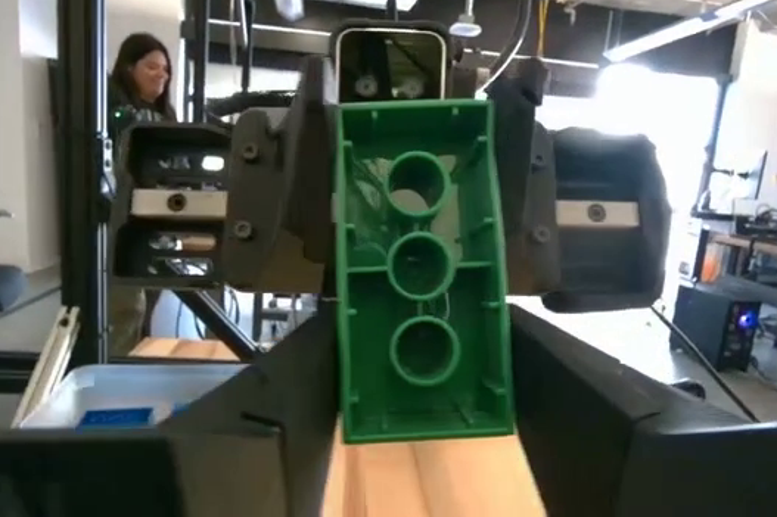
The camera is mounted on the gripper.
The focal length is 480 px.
To fit around the translucent green bin, the fingers should spread 33 mm.
Judging from the image, the translucent green bin is about 65 mm long.
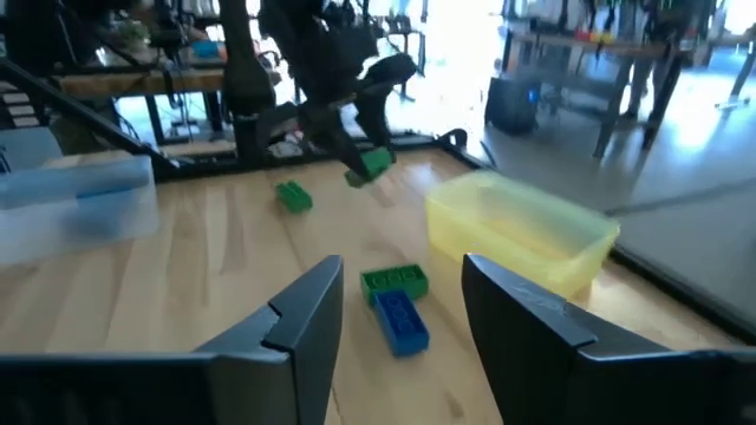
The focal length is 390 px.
To fit around the blue block near (403, 325), the fingers should spread 35 mm.
Judging from the image, the blue block near (403, 325) is about 64 mm long.
